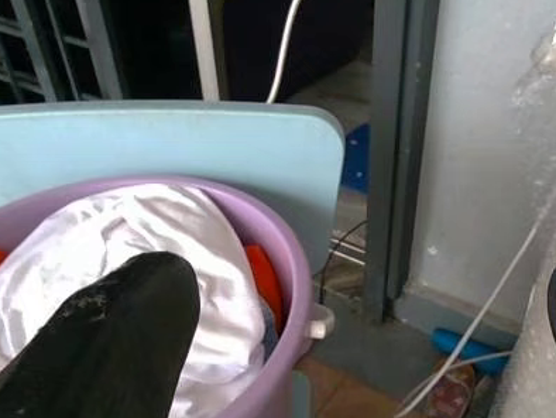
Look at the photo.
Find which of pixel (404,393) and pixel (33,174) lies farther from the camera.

pixel (404,393)

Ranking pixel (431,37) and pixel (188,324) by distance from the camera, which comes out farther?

pixel (431,37)

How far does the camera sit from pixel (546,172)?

0.311 m

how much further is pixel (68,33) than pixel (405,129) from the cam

0.443 m

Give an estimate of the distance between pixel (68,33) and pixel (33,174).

0.885 m

